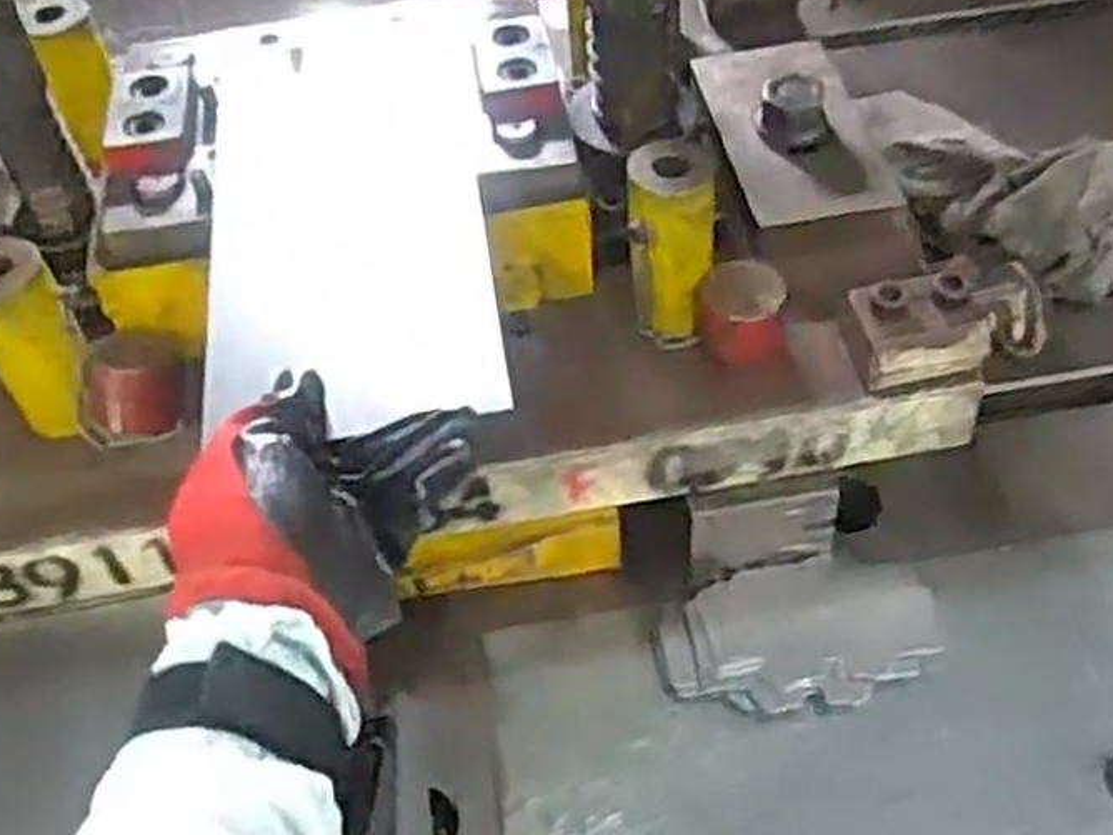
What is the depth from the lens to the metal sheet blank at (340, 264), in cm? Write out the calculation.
Edges: (352, 65), (352, 434)
Real size across the view ≈ 16.9 cm
Apparent size = 434 - 65 = 369 px
Focal length ≈ 1250 px
Depth = focal length * real size / apparent size = 1250 * 16.9 / 369 = 57.2 cm
